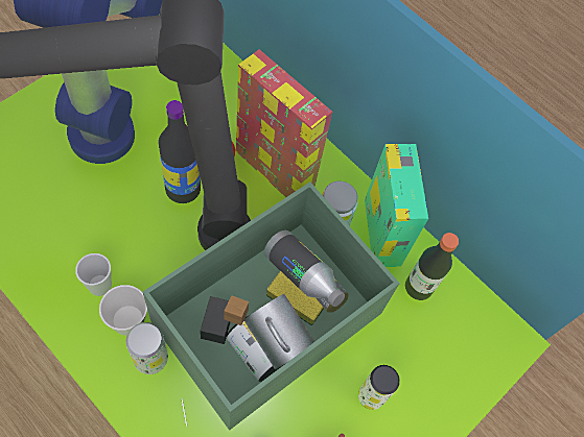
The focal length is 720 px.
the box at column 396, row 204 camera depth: 1.32 m.
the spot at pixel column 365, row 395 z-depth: 1.33 m.
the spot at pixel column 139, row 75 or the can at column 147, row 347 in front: The can at column 147, row 347.
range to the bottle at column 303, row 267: 1.32 m.
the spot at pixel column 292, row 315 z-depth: 1.28 m.
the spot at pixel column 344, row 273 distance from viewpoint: 1.49 m.
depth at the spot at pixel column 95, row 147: 1.54 m.
